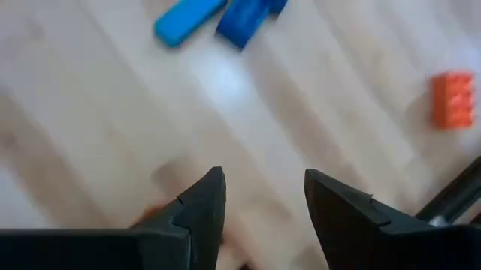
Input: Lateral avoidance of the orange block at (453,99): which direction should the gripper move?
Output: left
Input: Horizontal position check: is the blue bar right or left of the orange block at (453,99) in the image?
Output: left
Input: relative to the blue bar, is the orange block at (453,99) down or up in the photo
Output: down
